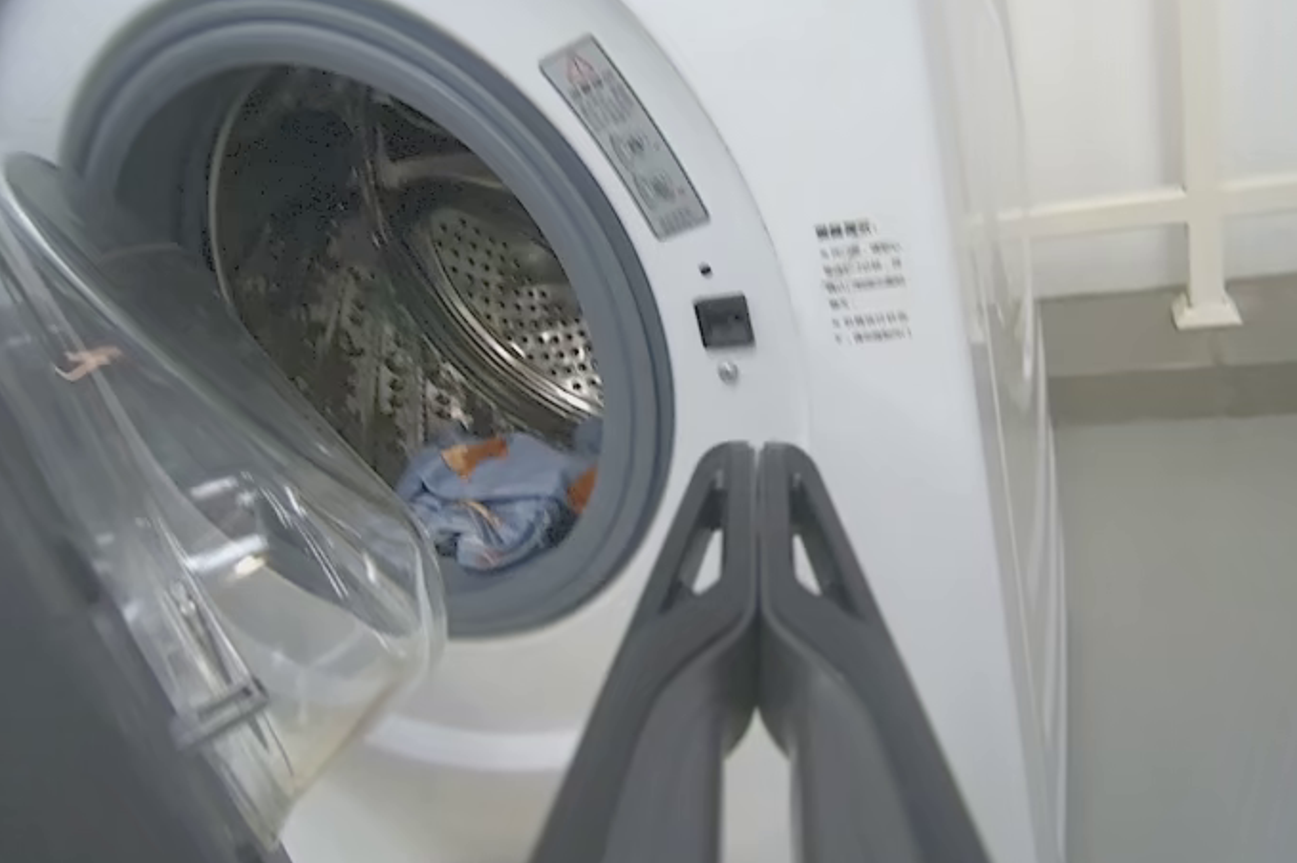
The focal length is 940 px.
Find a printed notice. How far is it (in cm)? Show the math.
Pixel: (858, 254)
Opposite edges: (855, 221), (875, 343)
Size in pixels = sqrt((875 - 855)^2 + (343 - 221)^2) = 124 px
True size: about 4.5 cm
Distance from the camera = focal length * true size / size in pixels = 940 * 4.5 / 124 = 34.1 cm
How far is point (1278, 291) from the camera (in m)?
1.109
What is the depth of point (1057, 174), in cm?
109.1
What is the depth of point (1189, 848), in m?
0.580
